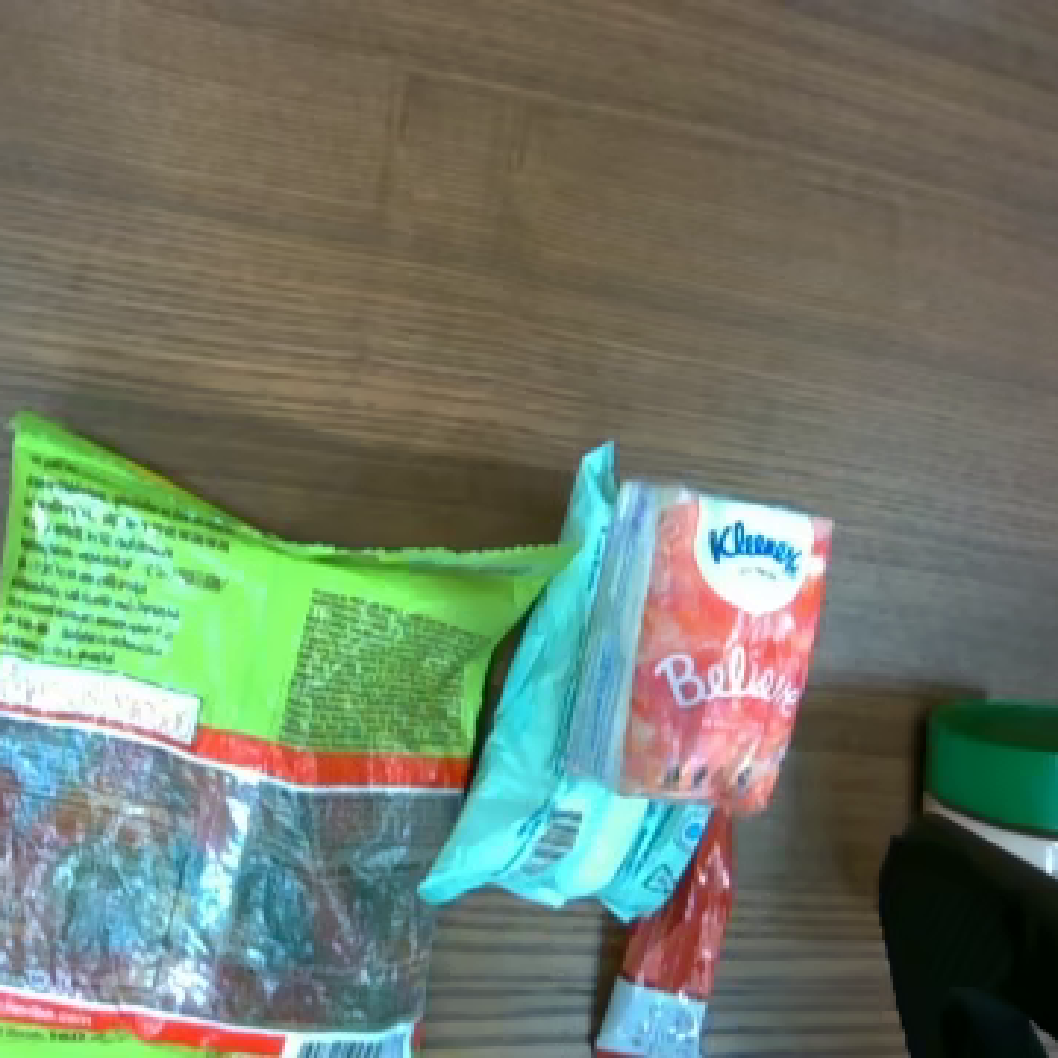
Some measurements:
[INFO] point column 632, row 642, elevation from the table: 63 mm
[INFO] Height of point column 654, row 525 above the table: 65 mm
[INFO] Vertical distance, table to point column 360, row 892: 28 mm
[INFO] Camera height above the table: 260 mm
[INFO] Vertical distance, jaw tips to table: 170 mm
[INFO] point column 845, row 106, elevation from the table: 0 mm
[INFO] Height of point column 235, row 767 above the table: 27 mm
